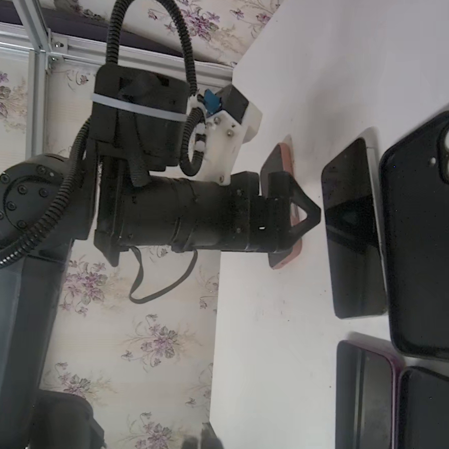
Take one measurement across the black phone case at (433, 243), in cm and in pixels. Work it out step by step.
Physical span ≈ 15.4 cm
Edges: (419, 127), (448, 360)
Apparent span = sqrt((448 - 419)^2 + (360 - 127)^2) = 235 px
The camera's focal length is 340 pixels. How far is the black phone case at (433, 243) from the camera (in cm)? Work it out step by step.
Depth = focal length * physical span / apparent span = 340 * 15.4 / 235 = 22.3 cm
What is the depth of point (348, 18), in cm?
34.8
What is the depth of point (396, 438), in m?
0.253
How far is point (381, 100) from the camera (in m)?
0.298
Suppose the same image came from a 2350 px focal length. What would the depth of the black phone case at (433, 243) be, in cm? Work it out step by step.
Depth = focal length * physical span / apparent span = 2350 * 15.4 / 235 = 154.0 cm
